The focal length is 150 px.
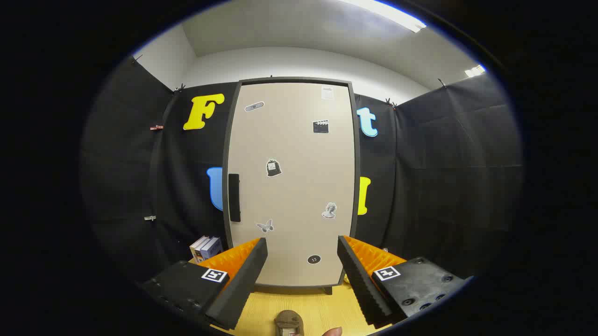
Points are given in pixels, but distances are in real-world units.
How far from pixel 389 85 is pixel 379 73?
19.0cm

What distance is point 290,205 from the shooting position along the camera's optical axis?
1.313ft

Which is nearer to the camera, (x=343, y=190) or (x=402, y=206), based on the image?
(x=343, y=190)

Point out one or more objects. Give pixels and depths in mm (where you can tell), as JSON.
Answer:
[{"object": "shoe cabinet", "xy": [292, 182], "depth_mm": 402}, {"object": "wooden floor", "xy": [322, 305]}, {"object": "brown shoe", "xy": [289, 323]}, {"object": "dark vertical handle", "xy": [234, 197], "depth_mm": 387}]

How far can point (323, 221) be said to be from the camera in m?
0.404

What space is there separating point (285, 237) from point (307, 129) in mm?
352

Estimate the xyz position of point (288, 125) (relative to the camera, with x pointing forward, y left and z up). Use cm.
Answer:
(40.5, 3.9, 15.4)

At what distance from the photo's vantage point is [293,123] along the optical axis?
406 mm

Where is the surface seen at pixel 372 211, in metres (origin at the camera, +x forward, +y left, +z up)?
(0.975, -0.487, -0.304)

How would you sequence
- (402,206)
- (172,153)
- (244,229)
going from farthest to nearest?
(402,206), (172,153), (244,229)

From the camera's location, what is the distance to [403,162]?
96.1 centimetres

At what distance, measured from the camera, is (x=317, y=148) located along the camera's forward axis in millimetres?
408

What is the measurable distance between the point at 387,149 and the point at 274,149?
895mm

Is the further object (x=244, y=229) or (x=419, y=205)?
(x=419, y=205)

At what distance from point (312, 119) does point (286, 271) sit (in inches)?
21.28

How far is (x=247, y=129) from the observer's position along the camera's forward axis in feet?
1.305

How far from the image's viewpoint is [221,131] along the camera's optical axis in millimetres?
834

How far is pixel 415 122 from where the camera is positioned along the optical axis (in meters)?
0.841
